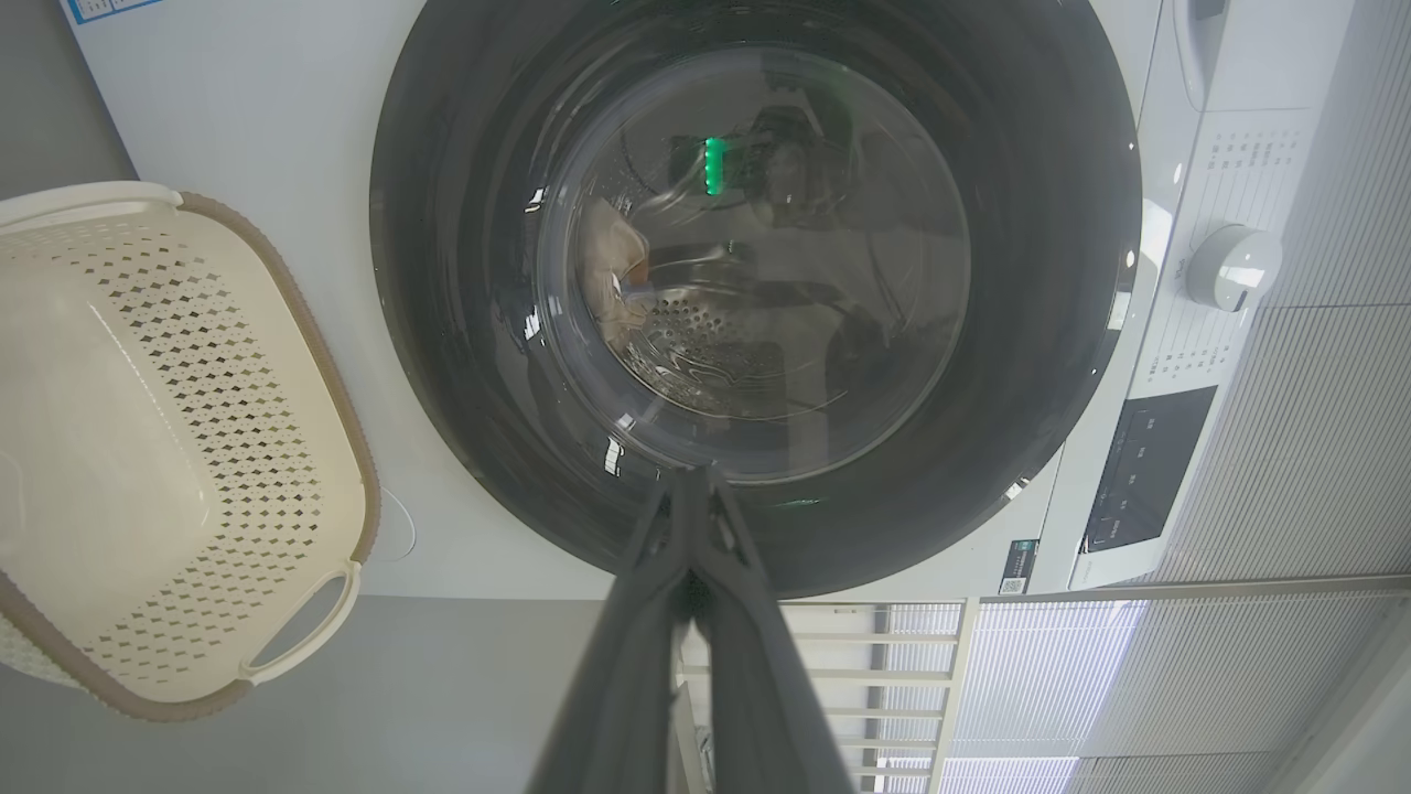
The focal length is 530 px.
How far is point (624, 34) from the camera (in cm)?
29.1
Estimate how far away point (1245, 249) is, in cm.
32.2
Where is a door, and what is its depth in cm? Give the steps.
Position in the image: (463, 332)
Endpoints: (380, 298), (1111, 298)
Size in pixels = 1111 - 380 = 731 px
Actual size ≈ 44.7 cm
Depth = focal length · actual size / size in pixels = 530 · 44.7 / 731 = 32.4 cm
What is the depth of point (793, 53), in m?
0.307
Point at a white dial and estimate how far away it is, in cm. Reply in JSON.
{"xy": [1232, 266], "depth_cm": 32.6}
